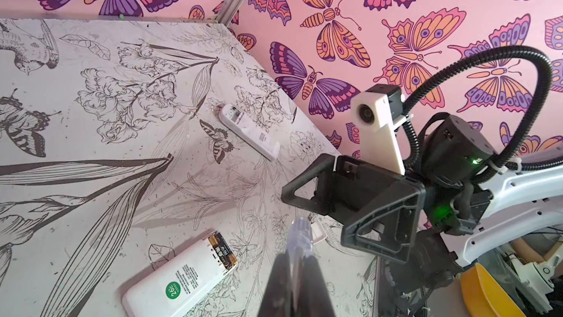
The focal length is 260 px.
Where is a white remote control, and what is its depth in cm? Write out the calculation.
Location: (233, 118)
Opposite edges: (221, 108), (278, 154)
Size in the image = √((278 − 221)² + (154 − 108)²) = 73 px
True size ≈ 14.7 cm
Depth = focal length × true size / size in the image = 260 × 14.7 / 73 = 52.4 cm
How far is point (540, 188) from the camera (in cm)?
35.2
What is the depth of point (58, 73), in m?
0.366
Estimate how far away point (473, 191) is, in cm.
35.0
